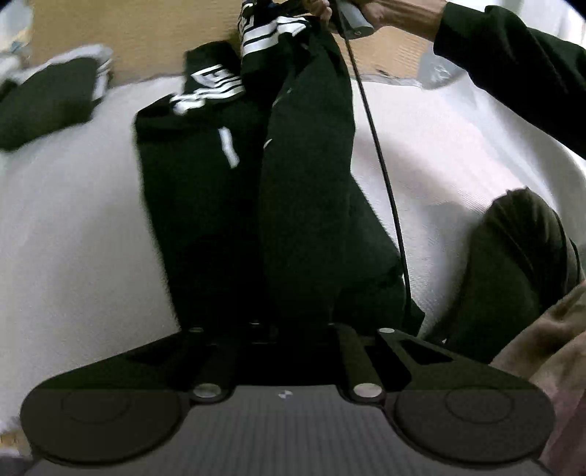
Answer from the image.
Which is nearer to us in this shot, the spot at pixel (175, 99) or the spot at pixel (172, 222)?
spot at pixel (172, 222)
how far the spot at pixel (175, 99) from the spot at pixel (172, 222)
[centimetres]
20.2
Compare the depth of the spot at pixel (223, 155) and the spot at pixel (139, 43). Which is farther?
spot at pixel (139, 43)
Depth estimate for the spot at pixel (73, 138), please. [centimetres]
32.6
